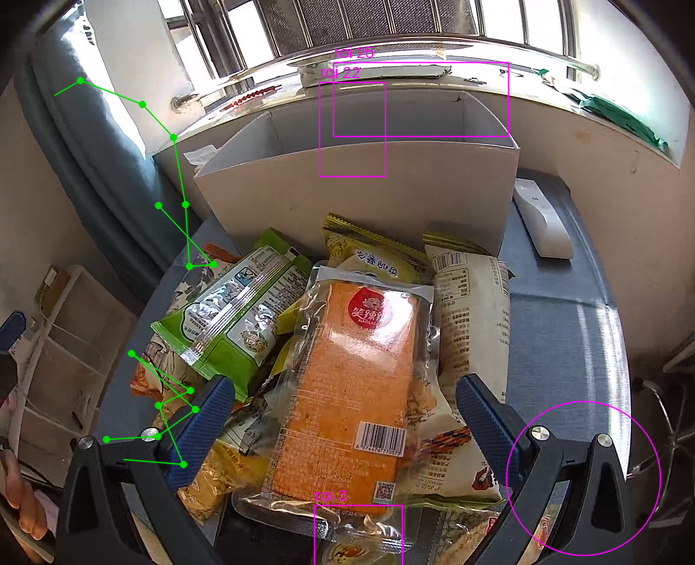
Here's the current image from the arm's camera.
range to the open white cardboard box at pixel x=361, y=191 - 20 cm
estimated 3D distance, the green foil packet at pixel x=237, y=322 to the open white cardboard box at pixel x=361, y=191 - 14 cm
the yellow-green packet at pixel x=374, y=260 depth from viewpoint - 19 cm
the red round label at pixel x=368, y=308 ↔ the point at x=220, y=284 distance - 11 cm
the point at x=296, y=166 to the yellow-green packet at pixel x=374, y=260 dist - 10 cm
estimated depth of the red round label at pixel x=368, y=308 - 15 cm
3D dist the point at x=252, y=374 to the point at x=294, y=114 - 36 cm
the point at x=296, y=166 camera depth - 19 cm
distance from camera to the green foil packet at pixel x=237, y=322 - 17 cm
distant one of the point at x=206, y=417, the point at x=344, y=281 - the point at x=344, y=281
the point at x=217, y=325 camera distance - 17 cm
